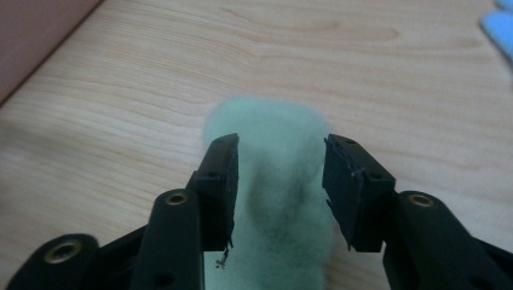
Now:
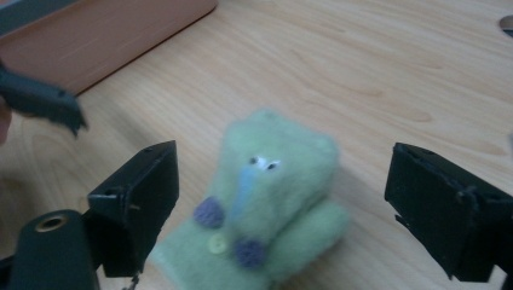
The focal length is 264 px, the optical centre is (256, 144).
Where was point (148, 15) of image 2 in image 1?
[22, 11]
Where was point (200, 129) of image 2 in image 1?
[149, 131]
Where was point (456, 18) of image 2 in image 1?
out of view
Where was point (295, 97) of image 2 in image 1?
[247, 56]
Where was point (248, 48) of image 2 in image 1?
[171, 21]
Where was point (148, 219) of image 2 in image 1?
on the gripper
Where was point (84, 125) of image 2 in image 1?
moved
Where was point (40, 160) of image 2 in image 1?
out of view
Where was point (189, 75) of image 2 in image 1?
[110, 73]
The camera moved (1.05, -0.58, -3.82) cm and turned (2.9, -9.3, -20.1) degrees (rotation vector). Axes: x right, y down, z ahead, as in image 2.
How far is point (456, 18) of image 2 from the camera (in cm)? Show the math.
In image 1: out of view, so can't triangulate
Depth: about 27.5 cm
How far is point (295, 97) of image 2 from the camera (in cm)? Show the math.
In image 1: (247, 56)
Lens distortion: small
Without the rotation = (247, 56) rotated by (-2.9, 9.3, 20.1) degrees = (318, 79)
Disparity in x = 318 - 295 = 23 px
Pixels from centre = 318 - 256 = 62 px
Depth = (focal length * move right - pixels from centre * move ahead) / disparity = (264 * 1.05 - 62 * (-3.82)) / 23 = (277.2 - (-236.84)) / 23 = 514.04 / 23 = 22.3 cm
